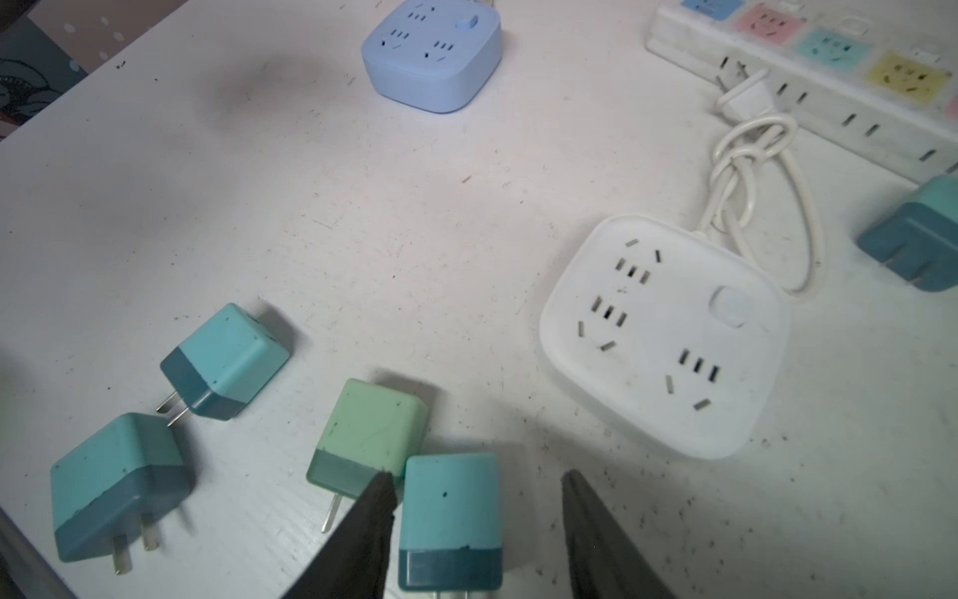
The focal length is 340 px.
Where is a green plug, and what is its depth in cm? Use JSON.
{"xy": [370, 437], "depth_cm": 15.2}
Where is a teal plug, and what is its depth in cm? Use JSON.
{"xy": [451, 503], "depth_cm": 13.8}
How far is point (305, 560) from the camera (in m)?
0.156
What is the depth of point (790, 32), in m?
0.230
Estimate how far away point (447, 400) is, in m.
0.180
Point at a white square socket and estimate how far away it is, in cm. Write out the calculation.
Position in the image: (662, 338)
Edge pixels: (620, 420), (713, 244)
Size in pixels = √((713 − 620)² + (420 − 244)²) = 199 px
Physical size ≈ 9.8 cm
Depth = focal length × physical size / size in pixels = 340 × 9.8 / 199 = 16.7 cm
